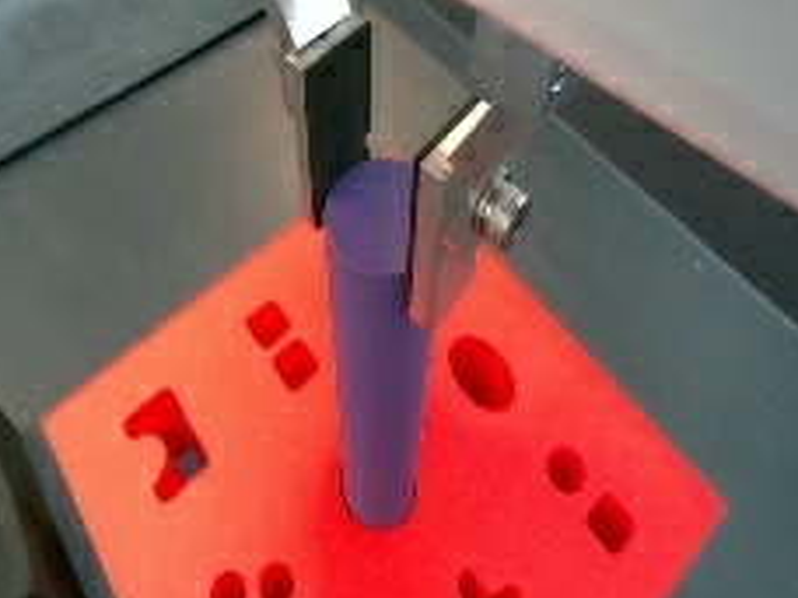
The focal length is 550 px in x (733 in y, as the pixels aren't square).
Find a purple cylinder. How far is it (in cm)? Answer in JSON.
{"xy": [379, 351], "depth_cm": 15.8}
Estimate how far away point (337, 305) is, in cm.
15.6
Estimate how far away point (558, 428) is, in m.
0.261
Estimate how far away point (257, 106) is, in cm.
43.7
